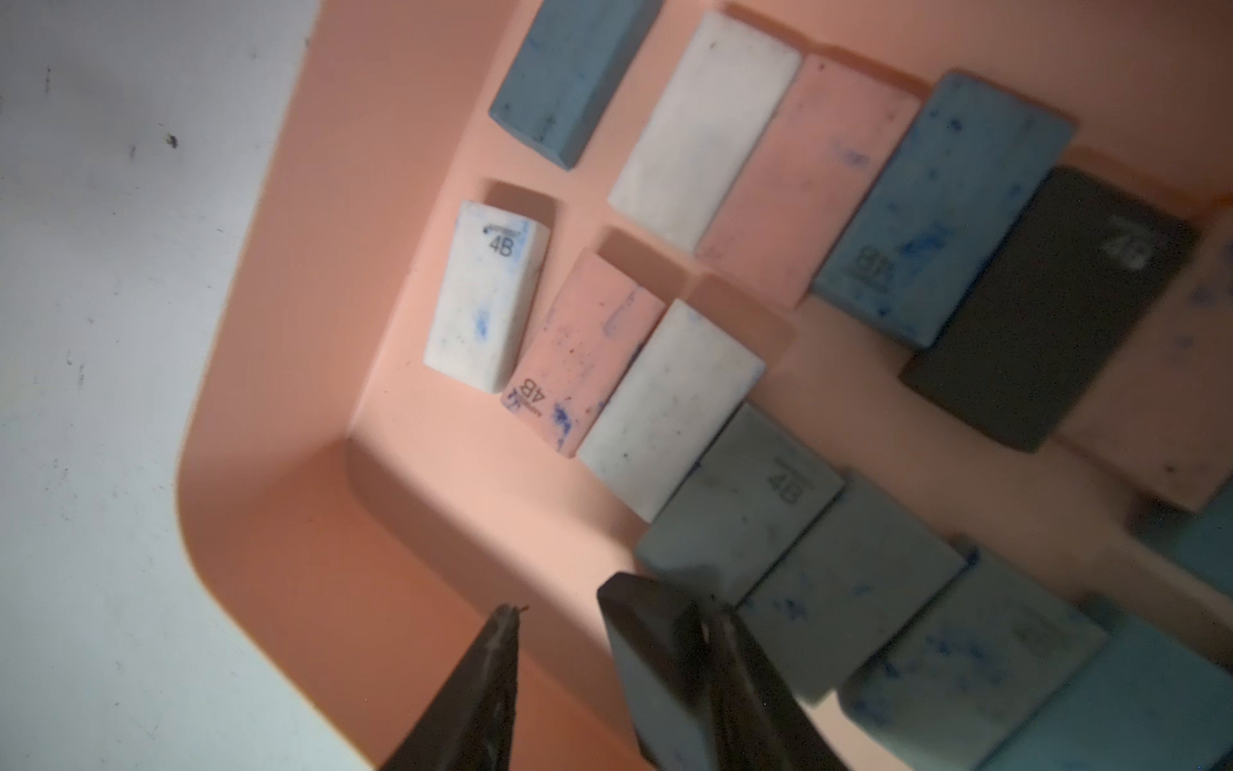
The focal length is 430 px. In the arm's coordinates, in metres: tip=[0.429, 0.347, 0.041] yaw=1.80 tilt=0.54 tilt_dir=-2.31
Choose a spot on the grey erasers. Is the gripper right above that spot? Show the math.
Grey erasers: pixel (740, 506)
Going straight down, the gripper lands at: (615, 629)
Error right in the image ~ 0.026 m
Error up in the image ~ 0.026 m
Image right, in the arm's axes = (cos(yaw), sin(yaw)) = (cos(1.80), sin(1.80)) = (-0.227, 0.974)
Image up, in the arm's axes = (-sin(yaw), cos(yaw)) = (-0.974, -0.227)
Move = error right * image right + error up * image up = 0.026 * (-0.227, 0.974) + 0.026 * (-0.974, -0.227) = (-0.031, 0.019) m
New position = tip + move = (0.429, 0.347) + (-0.031, 0.019) = (0.398, 0.366) m
Length of the move = sqrt((-0.031)**2 + 0.019**2) = 0.036 m
Lined up (within 0.02 m)? 0.036 >= 0.02, so no
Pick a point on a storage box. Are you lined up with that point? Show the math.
Storage box: pixel (280, 521)
Going straight down, the gripper lands at: (615, 629)
Error right in the image ~ -0.101 m
Error up in the image ~ 0.012 m
Image right, in the arm's axes = (cos(yaw), sin(yaw)) = (cos(1.80), sin(1.80)) = (-0.227, 0.974)
Image up, in the arm's axes = (-sin(yaw), cos(yaw)) = (-0.974, -0.227)
Move = error right * image right + error up * image up = -0.101 * (-0.227, 0.974) + 0.012 * (-0.974, -0.227) = (0.011, -0.101) m
New position = tip + move = (0.429, 0.347) + (0.011, -0.101) = (0.440, 0.246) m
Length of the move = sqrt(0.011**2 + (-0.101)**2) = 0.102 m
Lined up (within 0.02 m)? 0.102 >= 0.02, so no
